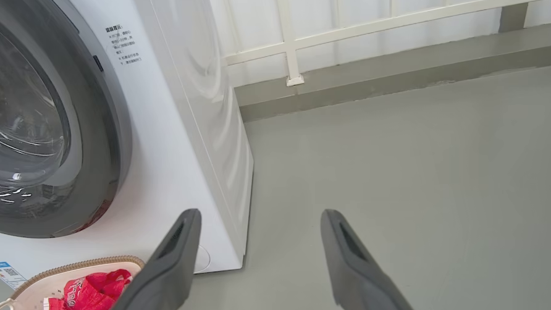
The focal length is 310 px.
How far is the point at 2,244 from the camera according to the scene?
546 millimetres

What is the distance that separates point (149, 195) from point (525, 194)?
2.448ft

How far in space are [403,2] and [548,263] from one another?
1076 millimetres

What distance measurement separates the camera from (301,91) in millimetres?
1230

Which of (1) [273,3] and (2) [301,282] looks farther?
(1) [273,3]

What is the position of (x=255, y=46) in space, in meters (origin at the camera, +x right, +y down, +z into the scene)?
(-0.086, -0.441, 1.310)

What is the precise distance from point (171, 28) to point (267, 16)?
895 millimetres

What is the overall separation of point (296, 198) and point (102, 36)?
1.817 ft

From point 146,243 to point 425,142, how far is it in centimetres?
77.0

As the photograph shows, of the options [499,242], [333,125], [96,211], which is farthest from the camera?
[333,125]

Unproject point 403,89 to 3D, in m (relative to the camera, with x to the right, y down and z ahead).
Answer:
(0.476, -0.237, 1.211)

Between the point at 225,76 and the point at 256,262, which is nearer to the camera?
the point at 256,262

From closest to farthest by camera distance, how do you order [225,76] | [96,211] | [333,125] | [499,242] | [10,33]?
[10,33], [96,211], [499,242], [225,76], [333,125]

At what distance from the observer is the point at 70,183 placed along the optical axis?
0.45 meters

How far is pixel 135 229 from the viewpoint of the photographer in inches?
20.58

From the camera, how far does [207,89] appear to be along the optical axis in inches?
23.13

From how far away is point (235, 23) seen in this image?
127.4cm

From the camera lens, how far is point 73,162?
432mm

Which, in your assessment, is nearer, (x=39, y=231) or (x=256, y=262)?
(x=39, y=231)

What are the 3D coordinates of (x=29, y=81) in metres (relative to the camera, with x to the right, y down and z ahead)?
(-0.345, -0.105, 0.412)

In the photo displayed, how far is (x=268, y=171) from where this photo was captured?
0.91m

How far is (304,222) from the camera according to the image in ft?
2.31

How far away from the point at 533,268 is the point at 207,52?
702 mm
